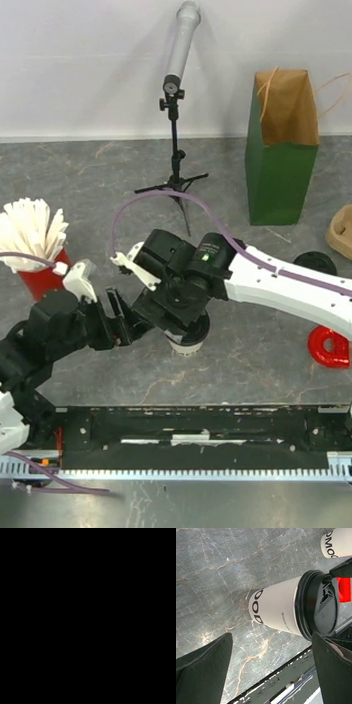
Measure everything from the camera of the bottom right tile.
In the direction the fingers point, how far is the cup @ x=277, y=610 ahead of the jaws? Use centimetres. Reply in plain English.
For the fingertips to be even with the cup @ x=277, y=610, the arm must advance 5.3 centimetres.
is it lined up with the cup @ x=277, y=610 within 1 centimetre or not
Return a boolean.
False
